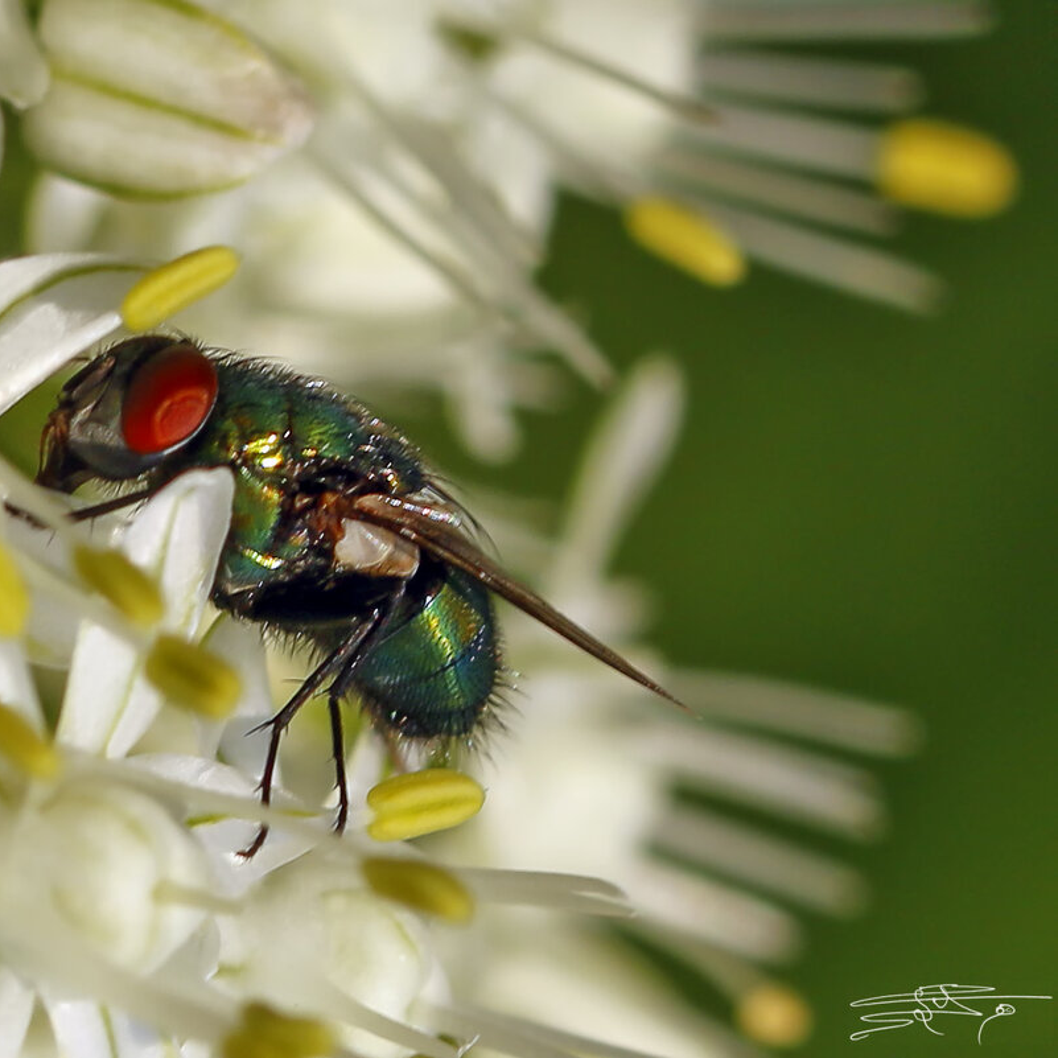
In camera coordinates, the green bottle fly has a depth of 47 millimeters.
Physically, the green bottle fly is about 10 millimeters in length.
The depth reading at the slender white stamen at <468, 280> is 54 millimeters.
